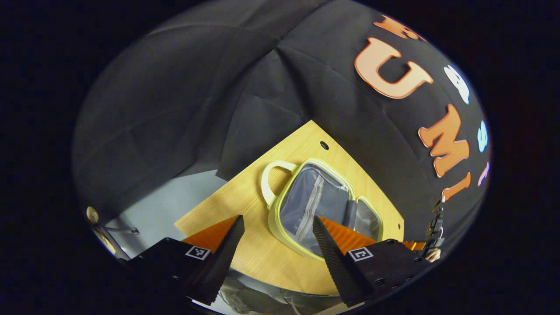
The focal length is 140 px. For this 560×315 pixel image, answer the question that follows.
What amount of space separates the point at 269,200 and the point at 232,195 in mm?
86

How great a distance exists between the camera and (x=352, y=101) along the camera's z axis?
0.55 meters

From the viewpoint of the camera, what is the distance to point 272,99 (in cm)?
68.7

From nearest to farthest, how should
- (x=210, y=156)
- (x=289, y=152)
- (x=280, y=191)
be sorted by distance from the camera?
(x=280, y=191) < (x=289, y=152) < (x=210, y=156)

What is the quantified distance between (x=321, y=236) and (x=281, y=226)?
0.525 feet

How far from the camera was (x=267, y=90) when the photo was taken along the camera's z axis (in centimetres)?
64.8

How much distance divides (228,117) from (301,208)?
68.1 cm

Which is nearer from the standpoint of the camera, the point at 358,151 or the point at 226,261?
the point at 226,261

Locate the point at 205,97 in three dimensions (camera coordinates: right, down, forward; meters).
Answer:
(-0.324, -0.315, 0.497)

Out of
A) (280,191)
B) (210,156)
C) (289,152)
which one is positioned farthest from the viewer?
(210,156)

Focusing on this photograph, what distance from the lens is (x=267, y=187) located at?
30.9 cm

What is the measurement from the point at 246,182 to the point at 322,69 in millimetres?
648

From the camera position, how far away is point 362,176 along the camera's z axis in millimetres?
704

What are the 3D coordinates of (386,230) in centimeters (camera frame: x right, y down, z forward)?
(62.1, 45.8, 52.5)

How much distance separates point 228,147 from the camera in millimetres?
918

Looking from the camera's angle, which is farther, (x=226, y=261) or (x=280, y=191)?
(x=280, y=191)

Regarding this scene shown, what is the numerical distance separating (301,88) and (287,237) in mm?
720

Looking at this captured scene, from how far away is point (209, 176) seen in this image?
43.47 inches

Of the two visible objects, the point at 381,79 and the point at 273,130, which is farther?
the point at 273,130

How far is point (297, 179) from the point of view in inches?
15.27

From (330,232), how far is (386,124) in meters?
0.69

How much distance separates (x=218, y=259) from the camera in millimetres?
64

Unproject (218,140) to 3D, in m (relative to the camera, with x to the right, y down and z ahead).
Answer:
(-0.402, -0.152, 0.862)
